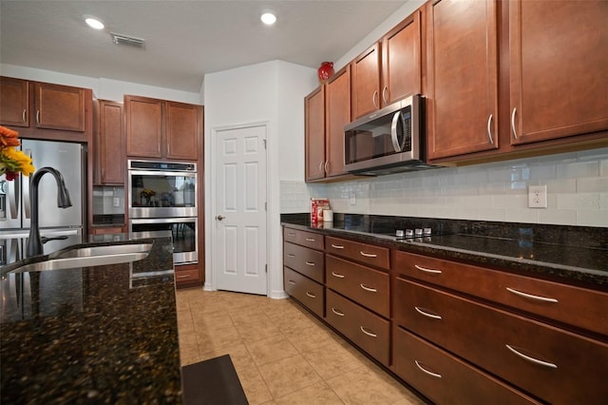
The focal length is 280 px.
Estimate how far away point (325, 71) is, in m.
3.20
